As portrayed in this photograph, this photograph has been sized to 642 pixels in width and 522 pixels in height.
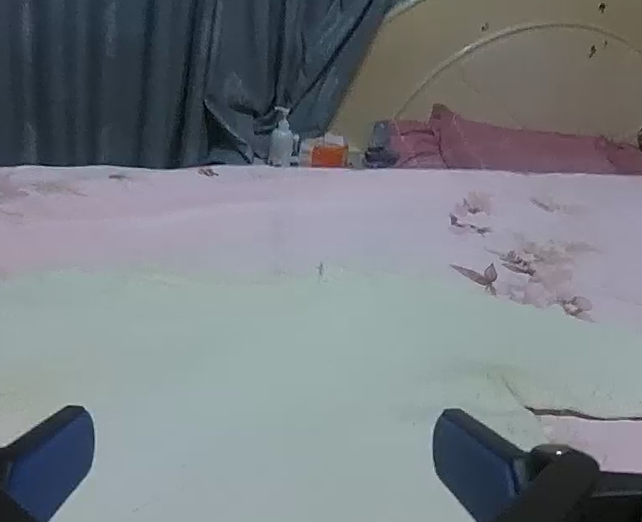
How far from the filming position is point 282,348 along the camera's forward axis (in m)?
0.454

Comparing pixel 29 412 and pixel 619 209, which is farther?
pixel 619 209

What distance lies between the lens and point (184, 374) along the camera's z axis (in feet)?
1.343

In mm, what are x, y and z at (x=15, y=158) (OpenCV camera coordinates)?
(-876, -299, 1612)

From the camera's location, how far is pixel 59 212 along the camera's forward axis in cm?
56.9

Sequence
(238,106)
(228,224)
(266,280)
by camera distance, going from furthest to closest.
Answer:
(238,106)
(228,224)
(266,280)

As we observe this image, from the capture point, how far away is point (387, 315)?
511mm

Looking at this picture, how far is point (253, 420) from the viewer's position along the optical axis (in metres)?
0.384

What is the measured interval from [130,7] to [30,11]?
277mm

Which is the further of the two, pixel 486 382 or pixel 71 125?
pixel 71 125

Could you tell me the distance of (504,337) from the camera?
0.511 m

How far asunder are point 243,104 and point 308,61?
225mm

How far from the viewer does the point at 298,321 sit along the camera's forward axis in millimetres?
485

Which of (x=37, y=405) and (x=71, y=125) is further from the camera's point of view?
(x=71, y=125)

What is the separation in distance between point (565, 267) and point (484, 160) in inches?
45.26

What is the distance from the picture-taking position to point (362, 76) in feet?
5.888

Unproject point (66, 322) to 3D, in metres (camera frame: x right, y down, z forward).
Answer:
(-0.188, 0.046, 0.431)

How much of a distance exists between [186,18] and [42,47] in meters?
0.405

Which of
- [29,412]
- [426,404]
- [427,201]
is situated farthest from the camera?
[427,201]

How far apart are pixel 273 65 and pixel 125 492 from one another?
5.131 ft

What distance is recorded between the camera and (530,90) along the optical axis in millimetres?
1947

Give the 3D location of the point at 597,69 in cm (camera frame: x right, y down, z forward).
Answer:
(99.2, -67.4, 197.0)

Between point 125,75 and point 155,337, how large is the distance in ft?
4.479
